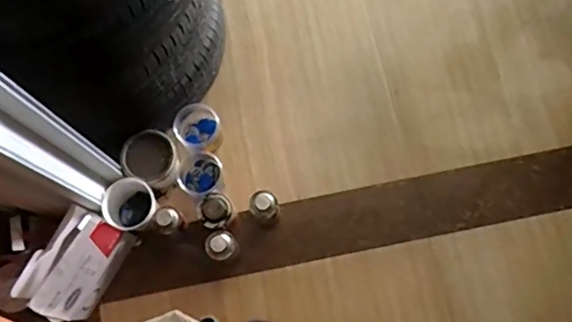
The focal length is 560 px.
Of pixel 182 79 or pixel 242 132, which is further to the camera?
pixel 242 132

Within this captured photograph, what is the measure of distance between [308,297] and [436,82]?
662mm

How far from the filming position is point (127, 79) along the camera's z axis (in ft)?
3.56

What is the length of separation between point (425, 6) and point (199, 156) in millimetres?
748

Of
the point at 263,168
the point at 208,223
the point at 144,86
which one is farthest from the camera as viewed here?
the point at 263,168

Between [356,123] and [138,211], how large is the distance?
0.59 meters

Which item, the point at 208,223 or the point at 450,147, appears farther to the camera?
the point at 450,147

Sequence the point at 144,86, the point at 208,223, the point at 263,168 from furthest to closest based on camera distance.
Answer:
the point at 263,168 → the point at 208,223 → the point at 144,86

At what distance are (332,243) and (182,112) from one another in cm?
48.4

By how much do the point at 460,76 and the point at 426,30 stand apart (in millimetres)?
157

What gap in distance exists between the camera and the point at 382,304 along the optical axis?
4.330ft

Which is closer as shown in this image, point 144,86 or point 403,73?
point 144,86

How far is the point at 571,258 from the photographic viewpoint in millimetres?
1331

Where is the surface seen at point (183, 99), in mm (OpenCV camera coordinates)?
(-238, -143, 1294)

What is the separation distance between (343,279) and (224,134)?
1.548ft

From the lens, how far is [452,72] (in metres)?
1.50

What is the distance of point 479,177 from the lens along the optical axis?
54.47 inches

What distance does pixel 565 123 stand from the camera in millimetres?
1418

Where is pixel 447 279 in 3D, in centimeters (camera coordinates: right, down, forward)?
(38.6, 28.3, 133.0)

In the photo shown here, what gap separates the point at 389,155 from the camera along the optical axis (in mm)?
1408

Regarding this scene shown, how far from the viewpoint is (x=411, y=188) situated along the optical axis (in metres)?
1.38

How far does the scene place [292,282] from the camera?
1336 millimetres

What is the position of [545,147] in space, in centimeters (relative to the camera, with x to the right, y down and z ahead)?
(65.8, -3.5, 140.7)
